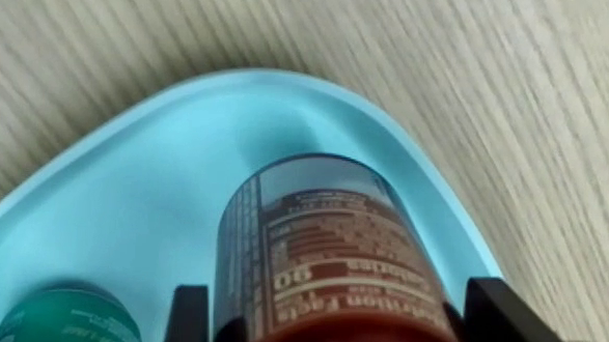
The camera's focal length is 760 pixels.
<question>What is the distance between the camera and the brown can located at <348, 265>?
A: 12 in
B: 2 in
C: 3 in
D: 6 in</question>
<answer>D</answer>
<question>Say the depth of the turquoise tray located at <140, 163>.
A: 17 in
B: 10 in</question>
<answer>B</answer>
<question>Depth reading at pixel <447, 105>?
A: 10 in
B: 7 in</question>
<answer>A</answer>
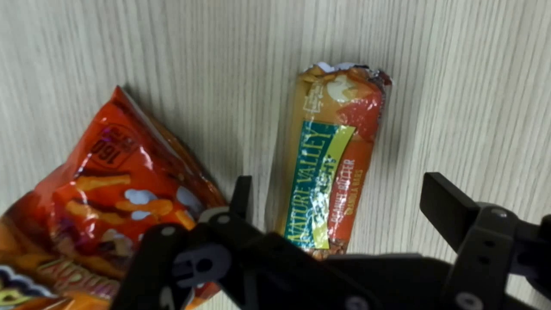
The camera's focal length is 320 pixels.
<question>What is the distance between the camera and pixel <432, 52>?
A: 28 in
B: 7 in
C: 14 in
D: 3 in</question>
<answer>B</answer>
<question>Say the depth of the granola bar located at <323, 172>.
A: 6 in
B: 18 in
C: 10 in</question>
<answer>A</answer>
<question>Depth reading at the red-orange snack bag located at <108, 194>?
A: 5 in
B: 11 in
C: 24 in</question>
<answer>A</answer>
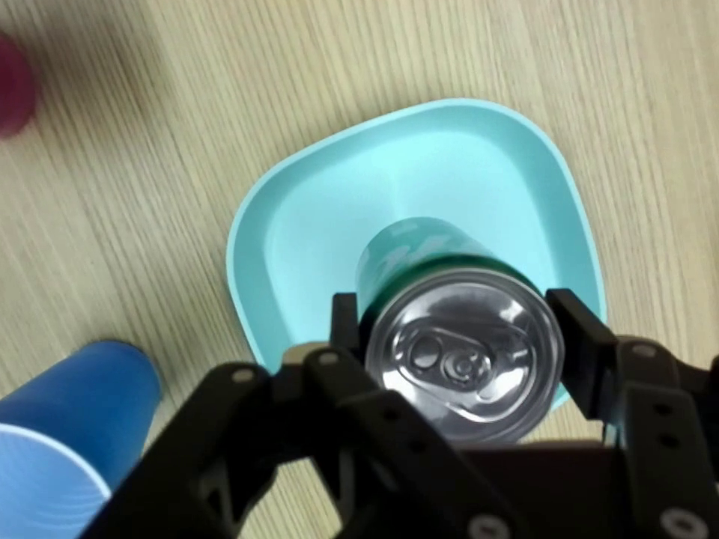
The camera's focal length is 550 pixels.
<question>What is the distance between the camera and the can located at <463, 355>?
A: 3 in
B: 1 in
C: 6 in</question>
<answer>C</answer>
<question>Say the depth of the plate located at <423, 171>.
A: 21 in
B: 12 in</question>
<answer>B</answer>
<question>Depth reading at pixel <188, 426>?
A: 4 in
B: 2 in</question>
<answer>A</answer>
